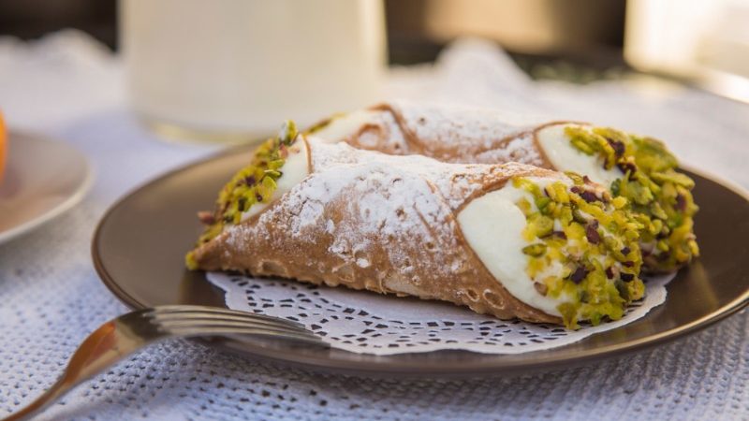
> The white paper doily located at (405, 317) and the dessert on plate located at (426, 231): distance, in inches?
1.0 inches
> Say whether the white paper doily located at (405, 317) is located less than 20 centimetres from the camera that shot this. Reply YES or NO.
NO
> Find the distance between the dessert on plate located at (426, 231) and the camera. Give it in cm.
41.3 centimetres
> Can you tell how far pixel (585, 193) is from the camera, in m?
0.413 metres
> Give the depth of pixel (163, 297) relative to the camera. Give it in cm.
42.1 centimetres
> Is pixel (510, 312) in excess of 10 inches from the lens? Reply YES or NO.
YES
